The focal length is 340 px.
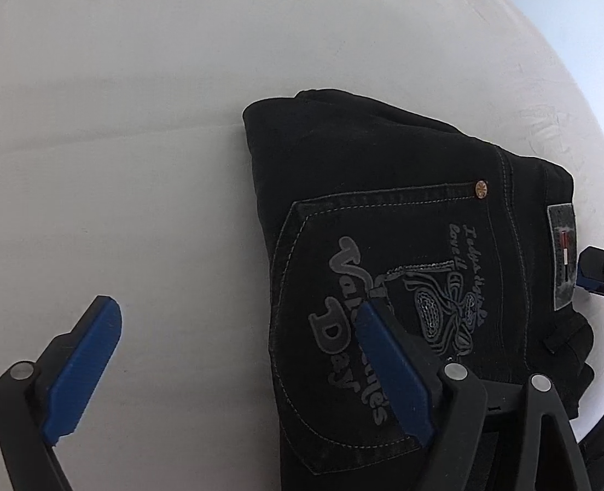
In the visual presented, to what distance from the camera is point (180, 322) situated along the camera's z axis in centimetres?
16.1

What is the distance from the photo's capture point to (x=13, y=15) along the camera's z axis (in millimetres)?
179

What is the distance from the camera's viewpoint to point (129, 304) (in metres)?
0.157

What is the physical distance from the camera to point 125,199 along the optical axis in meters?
0.171

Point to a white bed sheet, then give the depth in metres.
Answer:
(83, 103), 0.179 metres

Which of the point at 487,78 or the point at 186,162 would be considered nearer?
the point at 186,162

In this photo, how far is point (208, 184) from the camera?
188 millimetres

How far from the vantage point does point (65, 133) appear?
16.9 centimetres

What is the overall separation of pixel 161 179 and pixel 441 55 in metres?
0.307

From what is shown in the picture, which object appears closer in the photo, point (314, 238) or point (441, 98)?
point (314, 238)

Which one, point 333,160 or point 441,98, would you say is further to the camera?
point 441,98

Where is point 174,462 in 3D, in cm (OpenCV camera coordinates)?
(-5.9, 11.5, 13.9)

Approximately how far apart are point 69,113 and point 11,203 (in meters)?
0.074

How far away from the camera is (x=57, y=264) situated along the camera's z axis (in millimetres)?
148

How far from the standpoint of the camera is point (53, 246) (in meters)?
0.150

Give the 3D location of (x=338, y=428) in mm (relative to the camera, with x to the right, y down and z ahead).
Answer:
(19, 79, 131)

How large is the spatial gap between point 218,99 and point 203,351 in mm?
160

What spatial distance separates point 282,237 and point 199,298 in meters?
0.054
